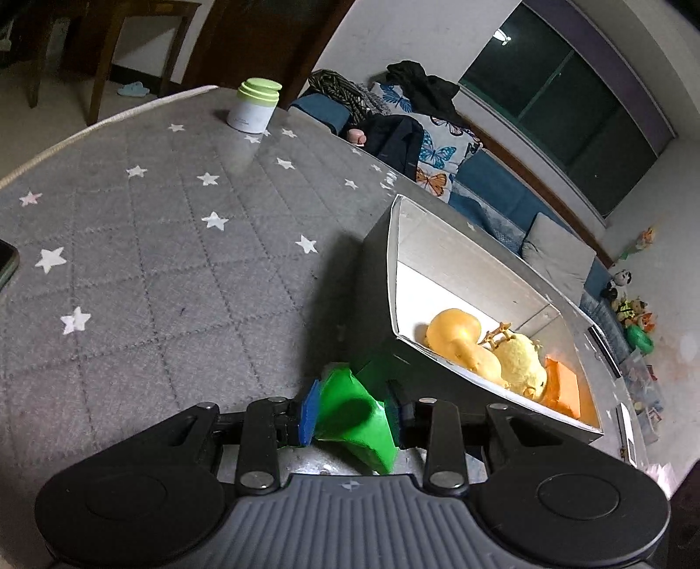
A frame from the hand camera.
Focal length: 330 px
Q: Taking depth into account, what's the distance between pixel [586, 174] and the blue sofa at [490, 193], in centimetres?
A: About 142.9 cm.
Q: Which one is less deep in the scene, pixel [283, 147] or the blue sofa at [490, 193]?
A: The closer one is pixel [283, 147].
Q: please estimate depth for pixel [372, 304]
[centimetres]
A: 21.5 cm or so.
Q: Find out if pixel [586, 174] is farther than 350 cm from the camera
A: nope
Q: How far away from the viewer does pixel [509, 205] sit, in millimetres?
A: Approximately 1829 mm.
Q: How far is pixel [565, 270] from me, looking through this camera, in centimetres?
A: It's about 184.0 cm away.
